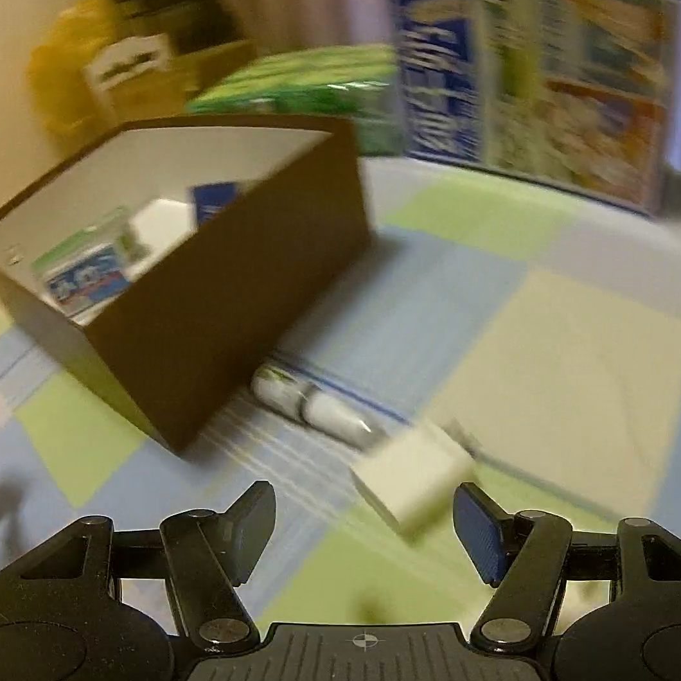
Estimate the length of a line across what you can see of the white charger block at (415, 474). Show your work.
True size ≈ 4.7 cm
Opposite edges: (390, 437), (440, 511)
Size in the image = √((440 - 390)² + (511 - 437)²) = 89 px
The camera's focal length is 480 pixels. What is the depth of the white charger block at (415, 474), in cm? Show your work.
Depth = focal length · true size / size in the image = 480 · 4.7 / 89 = 25.3 cm
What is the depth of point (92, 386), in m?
0.32
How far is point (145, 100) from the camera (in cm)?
107.8
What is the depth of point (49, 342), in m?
0.32
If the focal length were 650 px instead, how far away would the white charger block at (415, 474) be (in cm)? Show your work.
Depth = focal length · true size / size in the image = 650 · 4.7 / 89 = 34.3 cm
